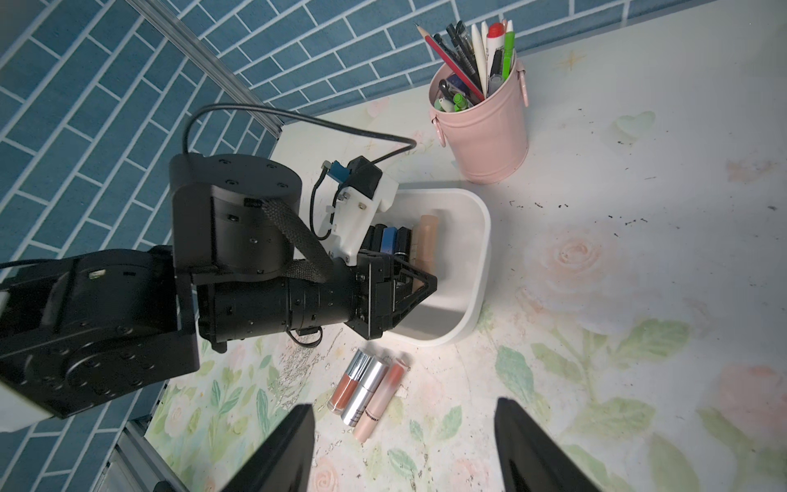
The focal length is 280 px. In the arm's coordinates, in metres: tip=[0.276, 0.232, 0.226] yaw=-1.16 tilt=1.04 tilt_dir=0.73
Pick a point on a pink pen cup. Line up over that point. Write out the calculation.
Pink pen cup: pixel (485, 134)
Going straight down, the gripper lands at: (509, 415)
Gap right in the picture ≈ 0.034 m (measured parallel to the ground, though from here the point appears left of the landing spot)
Gap up in the picture ≈ 0.256 m
Picture right, in the arm's axes = (cos(yaw), sin(yaw)) = (cos(-1.16), sin(-1.16)) = (0.399, -0.917)
Picture up, in the arm's axes = (-sin(yaw), cos(yaw)) = (0.917, 0.399)
Move = gap right × picture right + gap up × picture up = 0.034 × (0.399, -0.917) + 0.256 × (0.917, 0.399) = (0.248, 0.071) m
Target = tip + move = (0.276, 0.232) + (0.248, 0.071) = (0.524, 0.303) m
Length of the move = √(0.248² + 0.071²) = 0.258 m
Lined up to begin with (within 0.02 m)? 0.258 ≥ 0.02, so no
